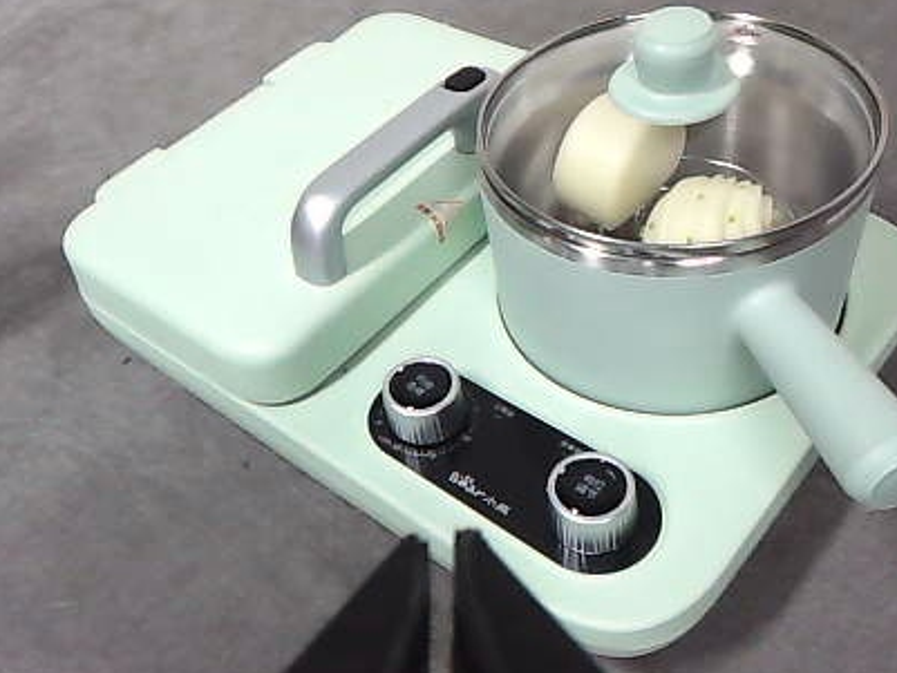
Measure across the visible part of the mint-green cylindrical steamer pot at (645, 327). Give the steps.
Real size ≈ 14.1 cm
Edges: (500, 300), (856, 247)
Apparent size = √((856 − 500)² + (300 − 247)²) = 360 px
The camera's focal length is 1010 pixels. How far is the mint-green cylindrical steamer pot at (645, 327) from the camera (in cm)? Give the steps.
Distance = focal length × real size ÷ apparent size = 1010 × 14.1 ÷ 360 = 39.6 cm
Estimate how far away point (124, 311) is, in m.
0.482
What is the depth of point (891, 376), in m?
0.477
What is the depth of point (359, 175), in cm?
43.6
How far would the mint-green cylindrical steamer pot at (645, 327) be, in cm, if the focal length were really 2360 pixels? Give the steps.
Distance = focal length × real size ÷ apparent size = 2360 × 14.1 ÷ 360 = 92.4 cm
